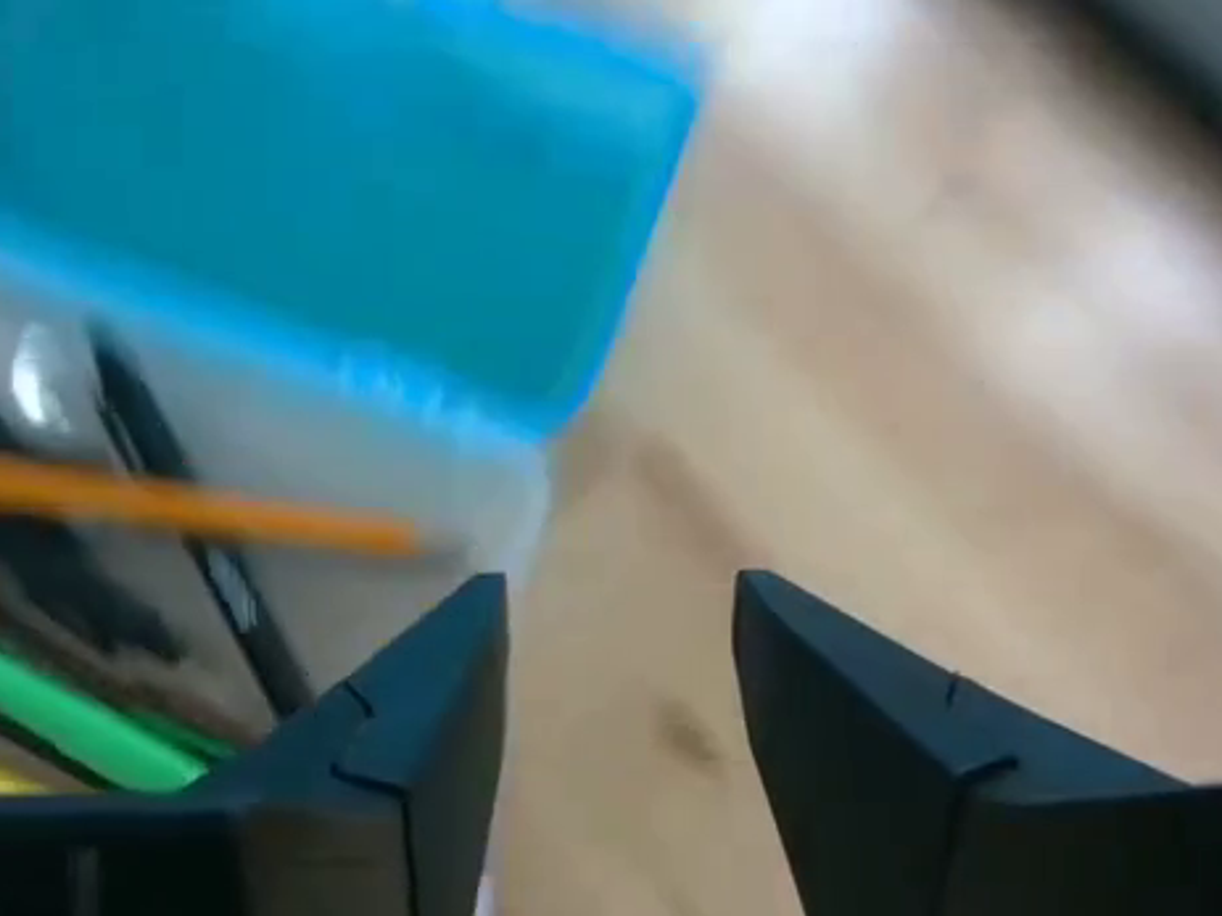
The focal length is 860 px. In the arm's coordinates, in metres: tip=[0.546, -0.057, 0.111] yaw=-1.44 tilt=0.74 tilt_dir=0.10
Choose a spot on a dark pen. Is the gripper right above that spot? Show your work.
Dark pen: at (204, 555)
Going straight down, the gripper lands at: (589, 717)
Gap right in the picture ~ -0.096 m
Gap up in the picture ~ 0.037 m
Picture right, in the arm's axes = (cos(yaw), sin(yaw)) = (cos(-1.44), sin(-1.44)) = (0.130, -0.991)
Picture up, in the arm's axes = (-sin(yaw), cos(yaw)) = (0.991, 0.130)
Move = gap right * picture right + gap up * picture up = -0.096 * (0.130, -0.991) + 0.037 * (0.991, 0.130) = (0.024, 0.100) m
Target = tip + move = (0.546, -0.057) + (0.024, 0.100) = (0.570, 0.043) m
Length of the move = sqrt(0.024**2 + 0.100**2) = 0.103 m
Lined up (within 0.02 m)? 0.103 >= 0.02, so no
